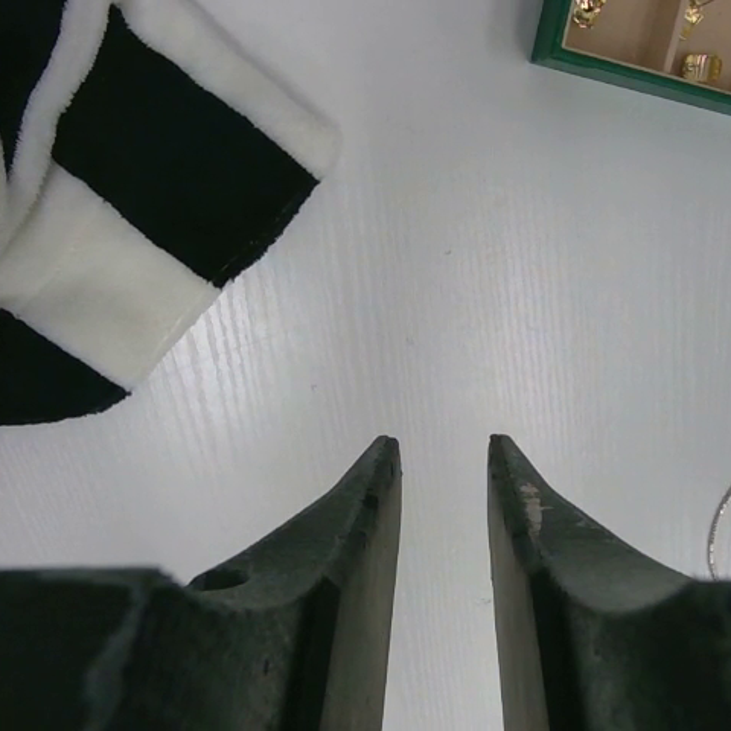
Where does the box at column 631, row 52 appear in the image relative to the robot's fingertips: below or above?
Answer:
above
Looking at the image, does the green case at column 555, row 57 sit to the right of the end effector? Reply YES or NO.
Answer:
YES
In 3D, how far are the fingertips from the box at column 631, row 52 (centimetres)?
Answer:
18 centimetres
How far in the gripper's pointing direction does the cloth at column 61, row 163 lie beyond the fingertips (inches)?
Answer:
4 inches
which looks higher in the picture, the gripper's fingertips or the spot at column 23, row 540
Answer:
the gripper's fingertips
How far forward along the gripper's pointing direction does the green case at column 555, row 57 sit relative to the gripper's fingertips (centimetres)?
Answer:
15 centimetres
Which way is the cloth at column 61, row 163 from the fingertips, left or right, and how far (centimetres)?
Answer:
left 13 centimetres
